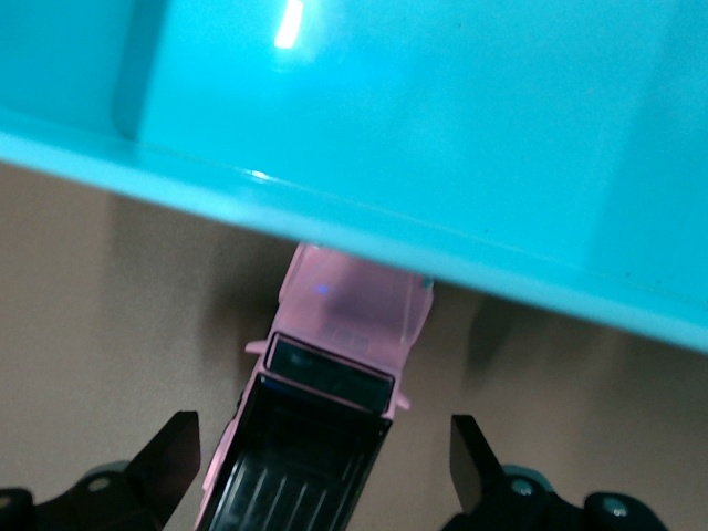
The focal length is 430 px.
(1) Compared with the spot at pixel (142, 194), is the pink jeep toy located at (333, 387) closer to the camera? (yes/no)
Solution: no
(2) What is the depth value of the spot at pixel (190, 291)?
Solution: around 16.9 cm
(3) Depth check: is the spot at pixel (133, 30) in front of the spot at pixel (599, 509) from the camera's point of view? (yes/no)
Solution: no
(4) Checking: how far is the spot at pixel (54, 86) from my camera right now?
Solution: around 15.8 cm
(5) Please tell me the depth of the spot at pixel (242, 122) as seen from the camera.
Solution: around 16.2 cm
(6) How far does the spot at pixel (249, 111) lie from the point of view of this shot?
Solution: around 16.2 cm
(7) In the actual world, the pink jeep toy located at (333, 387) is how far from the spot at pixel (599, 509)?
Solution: around 7.3 cm
